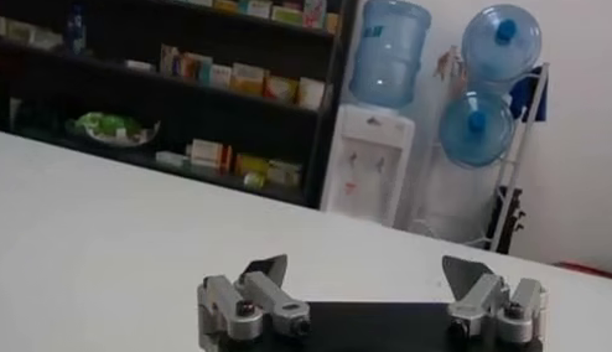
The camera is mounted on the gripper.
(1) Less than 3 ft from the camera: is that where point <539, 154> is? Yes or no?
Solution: No.
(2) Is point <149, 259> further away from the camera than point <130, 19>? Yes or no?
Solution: No.
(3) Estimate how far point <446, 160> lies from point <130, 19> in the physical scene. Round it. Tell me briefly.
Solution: Point <130, 19> and point <446, 160> sit about 5 ft from each other.
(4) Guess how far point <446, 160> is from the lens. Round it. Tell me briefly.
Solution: Along the camera's viewing axis, point <446, 160> is 6 ft out.
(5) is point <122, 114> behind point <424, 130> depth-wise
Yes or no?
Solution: Yes.
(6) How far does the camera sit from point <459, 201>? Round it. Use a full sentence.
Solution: The distance from the camera to point <459, 201> comes out to 6 ft.
